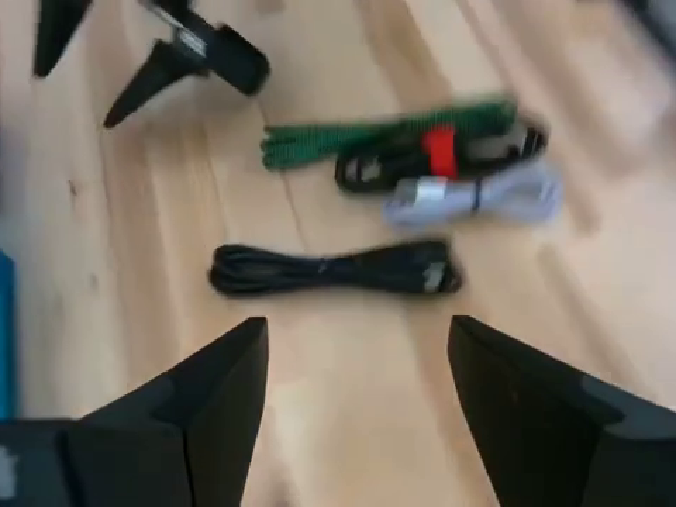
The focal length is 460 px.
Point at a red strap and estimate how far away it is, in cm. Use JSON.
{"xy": [438, 141], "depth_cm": 27.1}
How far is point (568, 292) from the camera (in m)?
0.259
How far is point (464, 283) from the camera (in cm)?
26.8
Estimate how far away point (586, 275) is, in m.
0.261
